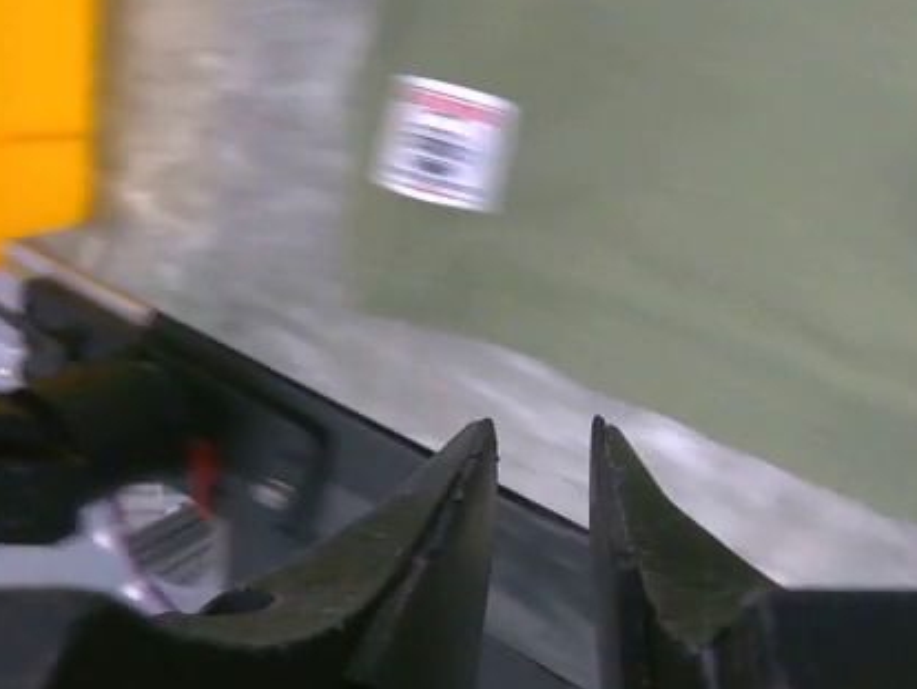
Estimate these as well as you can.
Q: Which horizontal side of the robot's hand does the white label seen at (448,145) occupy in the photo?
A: left
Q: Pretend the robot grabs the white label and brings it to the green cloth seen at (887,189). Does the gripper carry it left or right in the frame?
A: right
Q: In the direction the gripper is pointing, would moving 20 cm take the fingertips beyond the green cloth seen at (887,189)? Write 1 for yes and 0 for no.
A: 1
